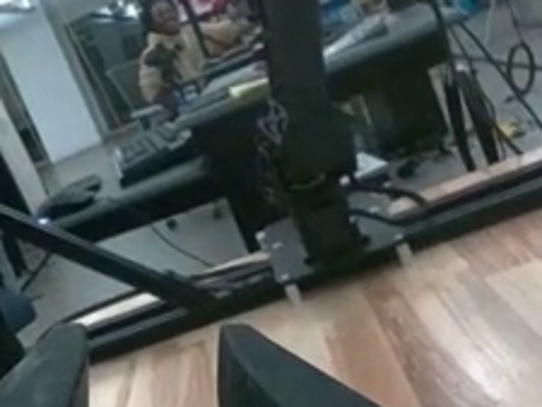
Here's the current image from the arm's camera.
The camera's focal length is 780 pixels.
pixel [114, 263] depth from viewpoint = 77 cm.
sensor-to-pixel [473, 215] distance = 79 cm.
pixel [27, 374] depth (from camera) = 8 cm.
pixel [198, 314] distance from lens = 79 cm.
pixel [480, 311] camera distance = 63 cm.
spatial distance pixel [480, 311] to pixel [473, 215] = 18 cm.
